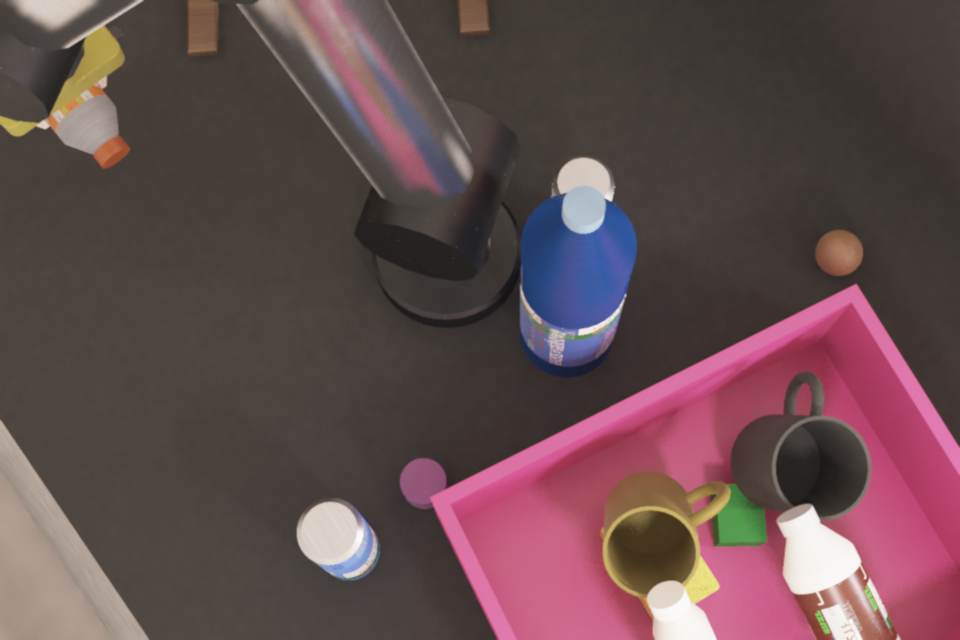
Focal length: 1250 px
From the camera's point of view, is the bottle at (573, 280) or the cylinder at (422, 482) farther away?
the cylinder
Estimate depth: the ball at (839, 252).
45.0 in
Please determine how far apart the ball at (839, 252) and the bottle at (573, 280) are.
13.5 in
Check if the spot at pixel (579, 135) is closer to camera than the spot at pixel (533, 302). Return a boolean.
false
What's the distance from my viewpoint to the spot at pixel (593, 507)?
44.0 in
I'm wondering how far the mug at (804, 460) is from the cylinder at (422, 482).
13.2 in
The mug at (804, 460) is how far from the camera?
42.8 in
